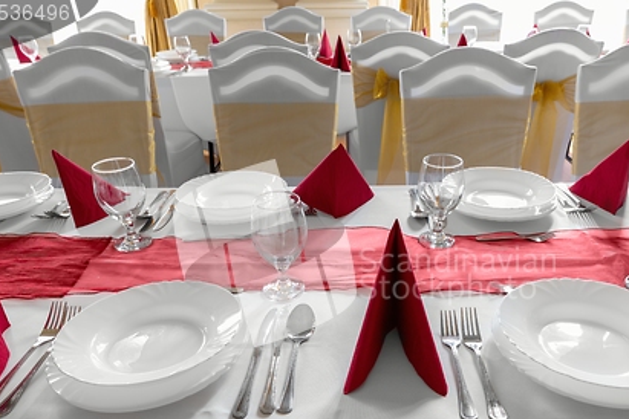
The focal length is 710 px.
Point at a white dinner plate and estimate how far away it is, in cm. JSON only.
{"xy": [599, 343], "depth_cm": 83.7}
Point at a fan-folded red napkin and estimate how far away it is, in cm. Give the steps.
Position in the image: (398, 317)
Opposite edges: (395, 220), (435, 392)
Apparent span = sqrt((435 - 395)^2 + (392 - 220)^2) = 177 px
Real span: about 20.4 cm
Distance = focal length * real span / apparent span = 710 * 20.4 / 177 = 81.8 cm
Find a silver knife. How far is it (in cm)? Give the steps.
Position in the image: (253, 366)
Opposite edges: (236, 418), (273, 308)
Apparent span = sqrt((273 - 236)^2 + (418 - 308)^2) = 116 px
Real span: about 12.4 cm
Distance = focal length * real span / apparent span = 710 * 12.4 / 116 = 75.9 cm
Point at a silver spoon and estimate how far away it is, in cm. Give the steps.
Position in the image: (297, 337)
Opposite edges: (283, 413), (303, 305)
Apparent span = sqrt((303 - 283)^2 + (413 - 305)^2) = 110 px
Real span: about 13.7 cm
Distance = focal length * real span / apparent span = 710 * 13.7 / 110 = 88.4 cm
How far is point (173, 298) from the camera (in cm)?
90.5
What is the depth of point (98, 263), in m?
1.061
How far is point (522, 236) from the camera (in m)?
1.128
